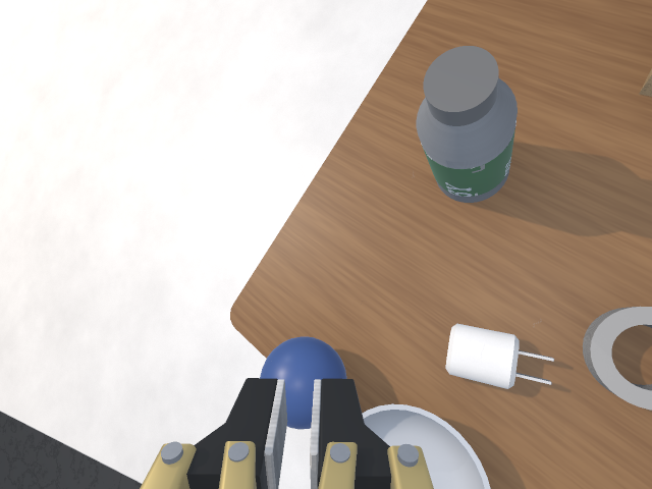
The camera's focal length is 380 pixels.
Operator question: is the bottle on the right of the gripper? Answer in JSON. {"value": true}
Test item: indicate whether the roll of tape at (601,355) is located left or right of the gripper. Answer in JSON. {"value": "right"}
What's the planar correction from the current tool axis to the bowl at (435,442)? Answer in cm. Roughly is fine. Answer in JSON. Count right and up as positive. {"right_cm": 7, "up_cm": -12}
